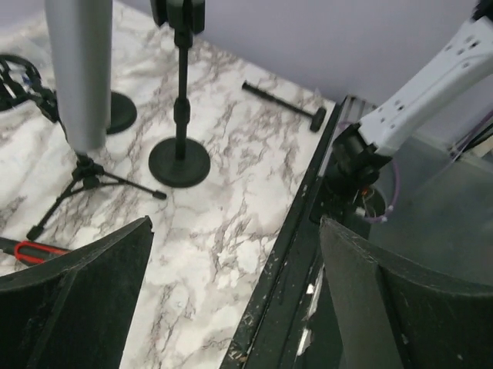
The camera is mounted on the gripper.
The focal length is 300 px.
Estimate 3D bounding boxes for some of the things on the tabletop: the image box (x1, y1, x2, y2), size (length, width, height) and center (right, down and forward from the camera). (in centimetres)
black tripod: [27, 155, 167, 241]; [19.5, 7.4, 8.4]; [-22.4, 1.3, 44.4] cm

